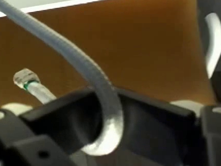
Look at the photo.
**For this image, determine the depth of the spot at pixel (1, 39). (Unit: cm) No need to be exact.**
47 centimeters

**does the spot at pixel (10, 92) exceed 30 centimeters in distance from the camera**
yes

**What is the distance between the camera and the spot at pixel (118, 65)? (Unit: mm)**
505 millimeters

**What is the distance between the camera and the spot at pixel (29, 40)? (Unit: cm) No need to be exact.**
49 centimeters

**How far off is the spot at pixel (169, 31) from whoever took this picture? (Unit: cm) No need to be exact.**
54 centimeters

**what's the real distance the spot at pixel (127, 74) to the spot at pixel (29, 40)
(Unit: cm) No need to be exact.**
13 centimeters

